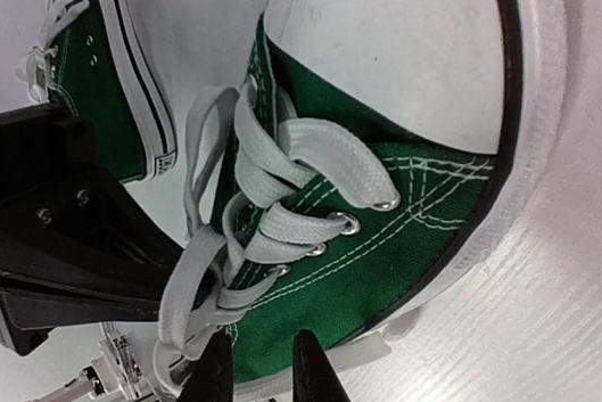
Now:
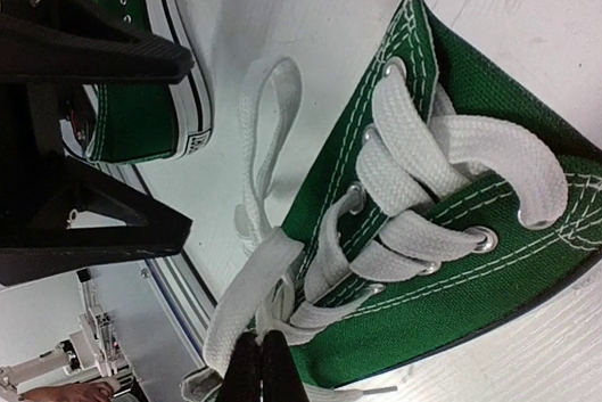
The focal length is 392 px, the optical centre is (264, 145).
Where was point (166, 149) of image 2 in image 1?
[138, 172]
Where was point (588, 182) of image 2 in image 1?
[412, 164]
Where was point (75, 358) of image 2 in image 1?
[99, 383]
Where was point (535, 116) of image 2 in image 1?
[353, 110]
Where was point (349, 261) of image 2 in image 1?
[244, 249]
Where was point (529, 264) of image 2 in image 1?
[397, 244]
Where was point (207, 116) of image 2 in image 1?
[171, 139]
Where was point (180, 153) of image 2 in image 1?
[151, 174]
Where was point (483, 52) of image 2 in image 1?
[302, 62]
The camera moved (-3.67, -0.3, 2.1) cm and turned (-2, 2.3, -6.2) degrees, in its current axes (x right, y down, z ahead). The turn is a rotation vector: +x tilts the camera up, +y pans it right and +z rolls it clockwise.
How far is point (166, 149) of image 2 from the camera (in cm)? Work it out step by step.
Same point in image 1: (138, 172)
Lens distortion: small
With the camera's turn undone = (138, 172) rotated by (2, -2.3, 6.2) degrees = (119, 144)
Shift in x = 119 − 166 = -47 px
Pixels from centre = 119 − 264 = -145 px
Depth = (focal length × move right − pixels from centre × move ahead) ÷ shift = (392 × (-3.67) − (-145) × 2.1) ÷ (-47) = (-1438.64 − (-304.5)) ÷ (-47) = -1134.14 ÷ (-47) = 24.1 cm
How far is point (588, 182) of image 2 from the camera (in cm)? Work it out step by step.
Same point in image 1: (412, 164)
Lens distortion: too large to triangulate
Estimated depth ≈ 5.9 cm
